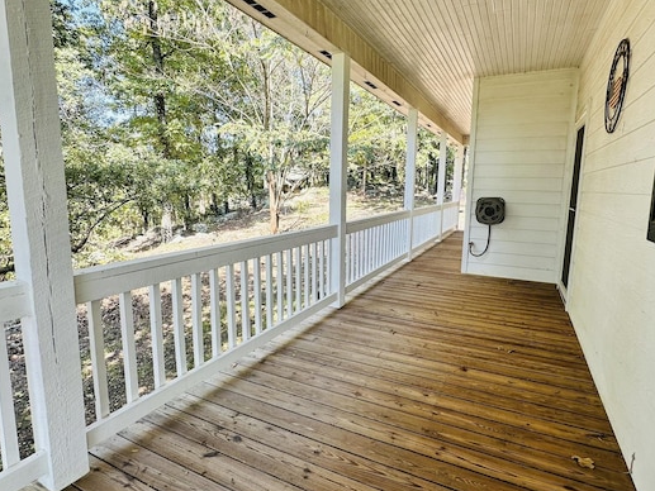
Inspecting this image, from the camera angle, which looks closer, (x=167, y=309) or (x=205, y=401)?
(x=205, y=401)

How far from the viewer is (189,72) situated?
6519 mm

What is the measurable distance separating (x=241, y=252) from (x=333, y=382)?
3.48 ft

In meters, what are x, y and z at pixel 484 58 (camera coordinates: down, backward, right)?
(-2.15, -4.02, 1.81)

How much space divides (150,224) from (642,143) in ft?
21.4

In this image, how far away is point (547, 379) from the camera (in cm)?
234

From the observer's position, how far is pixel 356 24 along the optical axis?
321 centimetres

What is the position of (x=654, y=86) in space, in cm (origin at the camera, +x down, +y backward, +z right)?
(-76, -164, 156)

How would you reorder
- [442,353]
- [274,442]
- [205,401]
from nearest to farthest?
1. [274,442]
2. [205,401]
3. [442,353]

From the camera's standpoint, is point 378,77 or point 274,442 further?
point 378,77

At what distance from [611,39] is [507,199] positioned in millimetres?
2317

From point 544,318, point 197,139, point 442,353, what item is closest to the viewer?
point 442,353

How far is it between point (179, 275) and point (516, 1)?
10.3 ft

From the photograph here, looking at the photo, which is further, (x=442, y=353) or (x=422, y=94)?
(x=422, y=94)

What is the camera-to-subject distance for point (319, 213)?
9.71 metres

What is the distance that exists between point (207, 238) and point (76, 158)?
2934 millimetres

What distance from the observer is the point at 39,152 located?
1.34 m

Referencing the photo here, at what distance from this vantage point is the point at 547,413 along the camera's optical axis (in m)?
1.98

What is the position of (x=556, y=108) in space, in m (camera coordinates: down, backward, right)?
(-1.72, -4.35, 2.87)

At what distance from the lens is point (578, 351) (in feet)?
8.94

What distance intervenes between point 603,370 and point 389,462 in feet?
4.75

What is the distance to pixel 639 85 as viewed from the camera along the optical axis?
1.88 m

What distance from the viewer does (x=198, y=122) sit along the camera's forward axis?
6.83m
